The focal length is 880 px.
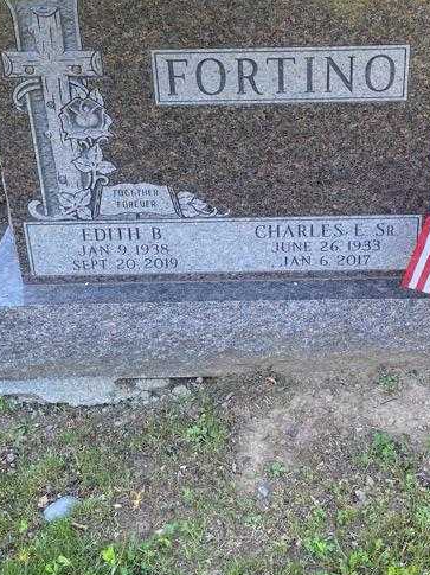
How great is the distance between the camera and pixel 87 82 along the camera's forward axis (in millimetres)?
3009

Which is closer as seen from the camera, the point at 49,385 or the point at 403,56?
the point at 403,56

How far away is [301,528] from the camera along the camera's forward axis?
2817 millimetres

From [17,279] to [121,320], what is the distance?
45cm

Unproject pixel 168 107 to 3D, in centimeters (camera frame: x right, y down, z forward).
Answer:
(-16, -63, 305)

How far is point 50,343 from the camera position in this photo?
3.40 metres

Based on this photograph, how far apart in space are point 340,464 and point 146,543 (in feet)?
2.27

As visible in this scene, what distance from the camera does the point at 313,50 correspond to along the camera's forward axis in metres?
2.90

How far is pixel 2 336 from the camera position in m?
3.38

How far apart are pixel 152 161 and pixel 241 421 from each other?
0.99 meters

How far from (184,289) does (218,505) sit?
836mm

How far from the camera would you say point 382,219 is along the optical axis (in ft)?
10.5

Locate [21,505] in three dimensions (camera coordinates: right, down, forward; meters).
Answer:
(-0.62, 0.70, 2.99)

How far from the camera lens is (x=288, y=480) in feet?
9.76

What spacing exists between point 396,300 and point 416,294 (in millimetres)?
78

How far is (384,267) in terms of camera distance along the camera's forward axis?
10.9 feet

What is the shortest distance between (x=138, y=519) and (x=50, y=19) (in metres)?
1.65

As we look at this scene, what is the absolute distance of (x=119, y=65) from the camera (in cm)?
297

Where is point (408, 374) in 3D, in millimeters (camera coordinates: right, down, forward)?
(739, 328, 3362)
